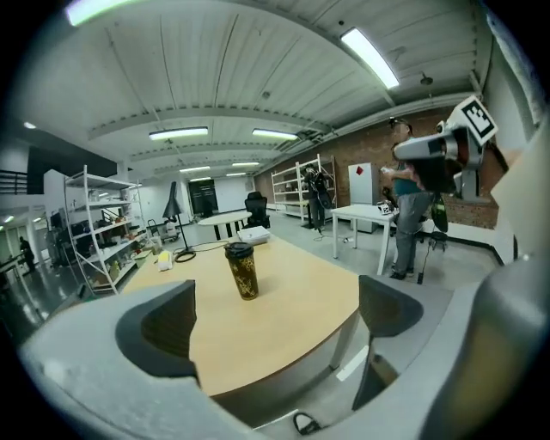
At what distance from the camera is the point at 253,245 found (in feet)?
2.704
